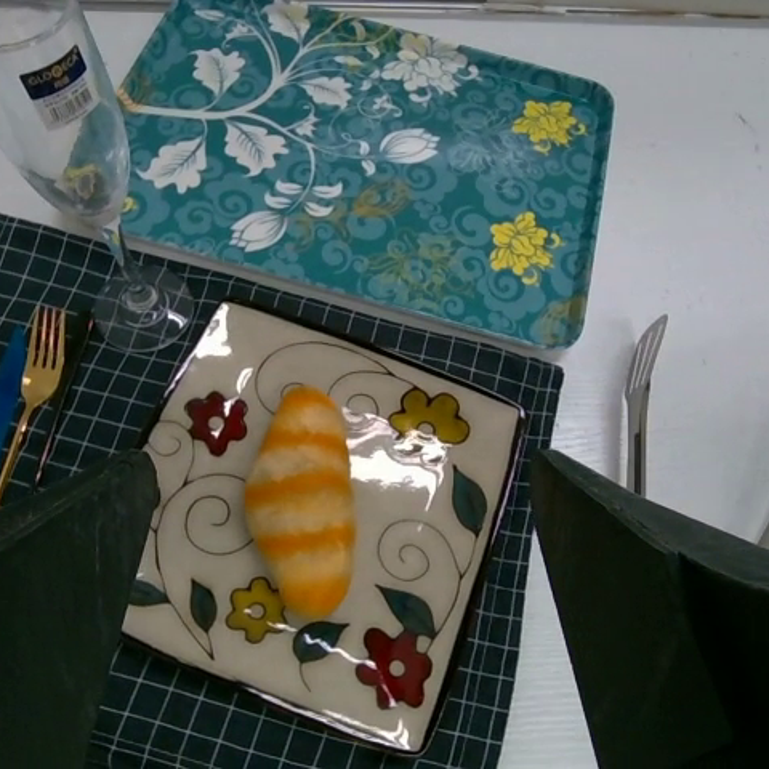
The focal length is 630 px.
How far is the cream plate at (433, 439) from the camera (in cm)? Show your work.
True size ~ 20.4 cm
Opposite edges: (253, 688), (372, 349)
Apparent size = sqrt((372 - 253)**2 + (688 - 349)**2) = 359 px
Distance = focal length * true size / apparent size = 630 * 20.4 / 359 = 35.8 cm
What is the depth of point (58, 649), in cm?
10.3
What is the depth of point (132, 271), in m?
0.41
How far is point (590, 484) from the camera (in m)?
0.12
